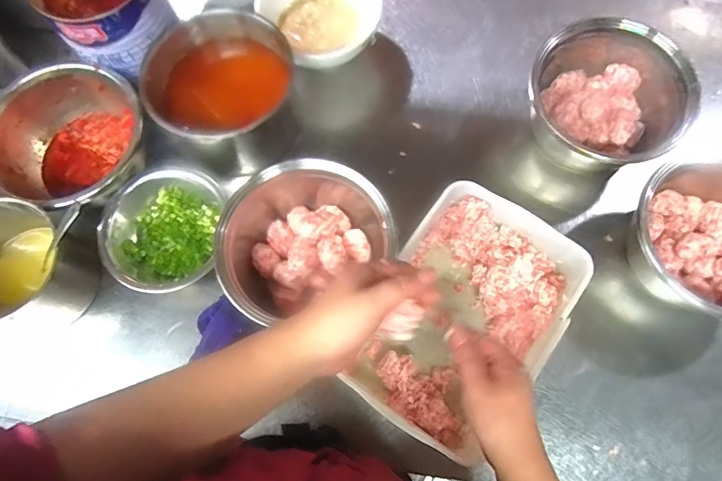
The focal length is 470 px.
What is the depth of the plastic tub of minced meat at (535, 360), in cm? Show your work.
Endpoints: (530, 212), (399, 429)
Actual span ≈ 31.7 cm
Span in pixels = √((530 − 399)² + (429 − 212)²) = 253 px
Depth = focal length × actual span / span in pixels = 470 × 31.7 / 253 = 58.9 cm
